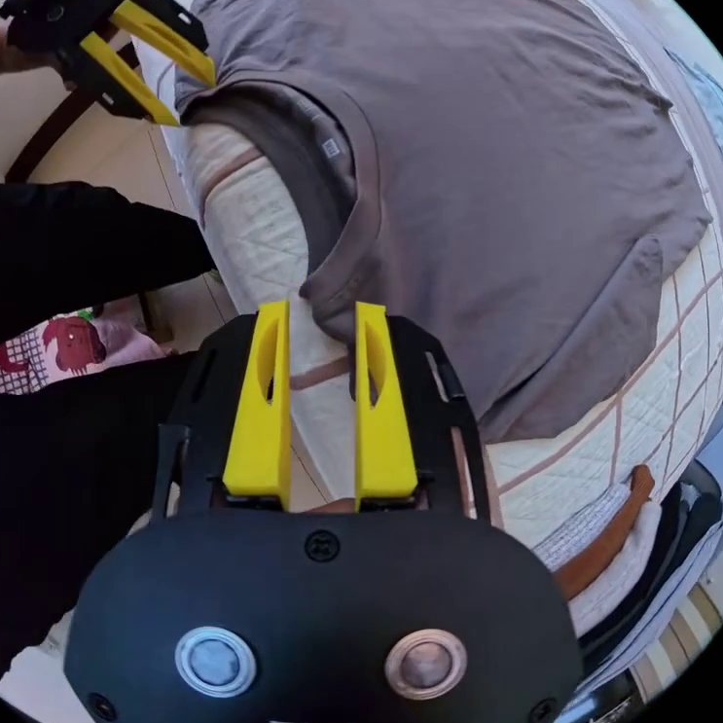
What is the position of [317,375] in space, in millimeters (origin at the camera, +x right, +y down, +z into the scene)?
(-33, 11, 206)

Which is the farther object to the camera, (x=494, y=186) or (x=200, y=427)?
(x=494, y=186)

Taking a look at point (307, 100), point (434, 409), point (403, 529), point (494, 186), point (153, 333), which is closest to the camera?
point (403, 529)

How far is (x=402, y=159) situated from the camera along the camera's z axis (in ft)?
0.511

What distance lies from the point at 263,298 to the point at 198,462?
0.151 metres

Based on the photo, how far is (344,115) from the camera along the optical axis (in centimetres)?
13.8

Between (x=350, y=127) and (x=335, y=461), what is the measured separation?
258 millimetres

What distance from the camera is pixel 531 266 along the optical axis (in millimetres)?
182

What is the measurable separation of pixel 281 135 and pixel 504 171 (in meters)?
0.171

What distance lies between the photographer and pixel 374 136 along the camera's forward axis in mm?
147

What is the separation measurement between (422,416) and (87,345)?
0.632 metres

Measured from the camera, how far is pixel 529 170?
0.167 metres

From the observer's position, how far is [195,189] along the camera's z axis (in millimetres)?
174

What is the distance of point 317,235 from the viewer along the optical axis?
16.6 centimetres

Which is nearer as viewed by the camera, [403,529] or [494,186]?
[403,529]

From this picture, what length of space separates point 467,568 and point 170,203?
1.063 m

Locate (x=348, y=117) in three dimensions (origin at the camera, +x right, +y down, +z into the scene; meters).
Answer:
(-0.003, -0.165, 0.139)

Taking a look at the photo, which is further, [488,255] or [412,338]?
[488,255]

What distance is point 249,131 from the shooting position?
0.147 meters

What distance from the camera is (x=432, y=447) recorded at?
74 millimetres

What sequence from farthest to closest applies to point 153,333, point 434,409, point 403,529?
point 153,333 → point 434,409 → point 403,529

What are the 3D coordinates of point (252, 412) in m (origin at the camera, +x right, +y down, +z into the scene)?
(-0.031, 0.015, 0.074)

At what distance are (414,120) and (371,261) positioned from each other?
11.7cm
